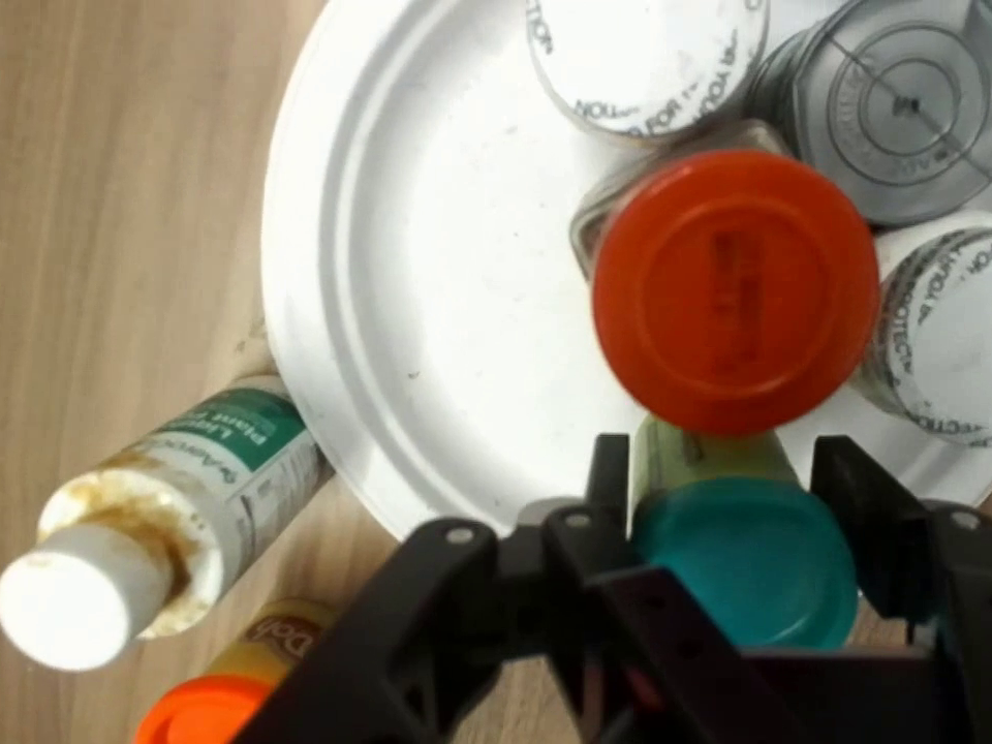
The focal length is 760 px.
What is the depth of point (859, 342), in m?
0.11
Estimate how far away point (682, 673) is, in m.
0.08
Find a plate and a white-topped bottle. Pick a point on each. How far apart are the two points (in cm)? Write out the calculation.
Plate: pixel (434, 168), depth ~ 21.2 cm
White-topped bottle: pixel (158, 525), depth ~ 16.2 cm
Gap across the image ~ 10.2 cm
Depth gap = 21.2 - 16.2 = 5.0 cm
Total distance = sqrt(gap across the image**2 + depth gap**2) = sqrt(10.2**2 + 5.0**2) = 11.4 cm
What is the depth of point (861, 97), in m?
0.14
